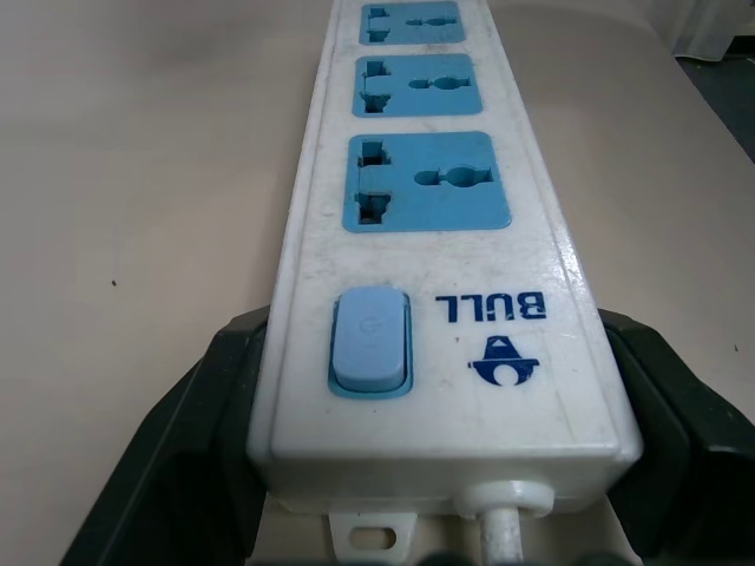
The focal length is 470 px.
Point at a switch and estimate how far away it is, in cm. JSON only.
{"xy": [368, 360], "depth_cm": 6.7}
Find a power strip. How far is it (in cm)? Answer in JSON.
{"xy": [439, 376], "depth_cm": 6.8}
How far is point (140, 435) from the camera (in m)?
0.061
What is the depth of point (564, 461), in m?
0.062
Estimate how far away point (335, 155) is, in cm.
10.4
